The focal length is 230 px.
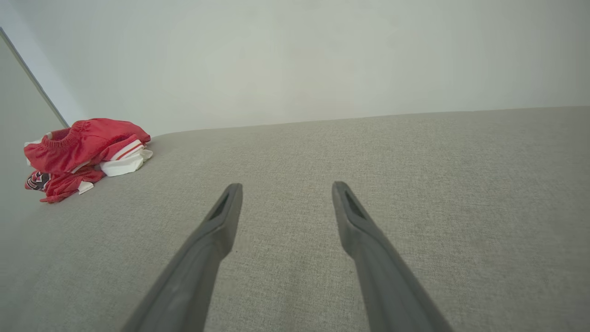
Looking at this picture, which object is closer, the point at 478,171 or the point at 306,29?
the point at 478,171

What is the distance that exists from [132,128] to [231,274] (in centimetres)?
45.8

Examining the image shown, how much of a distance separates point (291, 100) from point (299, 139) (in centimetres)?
30.4

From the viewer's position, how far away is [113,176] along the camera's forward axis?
0.417 m

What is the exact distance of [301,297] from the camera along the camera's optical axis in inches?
6.66

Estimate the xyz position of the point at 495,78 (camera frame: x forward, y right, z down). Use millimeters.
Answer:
(456, 420, -224)

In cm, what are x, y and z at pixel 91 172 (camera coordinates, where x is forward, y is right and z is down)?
(41.7, -39.6, -2.2)

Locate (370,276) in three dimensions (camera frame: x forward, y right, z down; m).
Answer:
(0.069, 0.023, 0.029)

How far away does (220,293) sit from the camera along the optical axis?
0.611 feet

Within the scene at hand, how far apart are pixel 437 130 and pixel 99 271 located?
1.493 feet

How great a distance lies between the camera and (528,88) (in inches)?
17.54

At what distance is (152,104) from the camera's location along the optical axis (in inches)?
31.62

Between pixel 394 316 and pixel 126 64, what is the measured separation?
101.1cm

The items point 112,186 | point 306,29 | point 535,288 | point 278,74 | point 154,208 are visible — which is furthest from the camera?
point 278,74

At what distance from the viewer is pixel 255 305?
0.172 meters

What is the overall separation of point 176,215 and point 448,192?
29.9 cm

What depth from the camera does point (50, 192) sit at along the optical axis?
1.276 feet

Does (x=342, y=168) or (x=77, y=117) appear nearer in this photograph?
(x=342, y=168)

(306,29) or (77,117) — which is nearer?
(306,29)

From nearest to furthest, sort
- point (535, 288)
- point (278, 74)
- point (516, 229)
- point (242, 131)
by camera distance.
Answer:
point (535, 288) → point (516, 229) → point (242, 131) → point (278, 74)

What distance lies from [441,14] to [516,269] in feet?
1.657

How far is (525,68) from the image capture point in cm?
42.9

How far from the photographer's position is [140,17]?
624 millimetres
